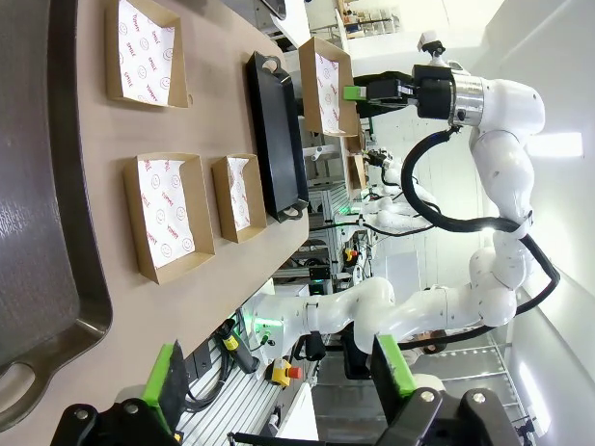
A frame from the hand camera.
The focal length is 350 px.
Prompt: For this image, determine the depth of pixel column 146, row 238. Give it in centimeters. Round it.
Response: About 36 centimeters.

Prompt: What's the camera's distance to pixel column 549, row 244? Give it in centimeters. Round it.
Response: Somewhere near 278 centimeters.

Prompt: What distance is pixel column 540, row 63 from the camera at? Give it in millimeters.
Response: Maybe 2349 millimeters.

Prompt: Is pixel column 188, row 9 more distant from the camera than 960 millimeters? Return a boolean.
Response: False

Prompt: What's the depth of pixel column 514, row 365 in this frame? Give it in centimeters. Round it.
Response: Looks like 372 centimeters.

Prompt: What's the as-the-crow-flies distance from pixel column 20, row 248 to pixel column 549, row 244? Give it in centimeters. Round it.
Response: Somewhere around 370 centimeters.

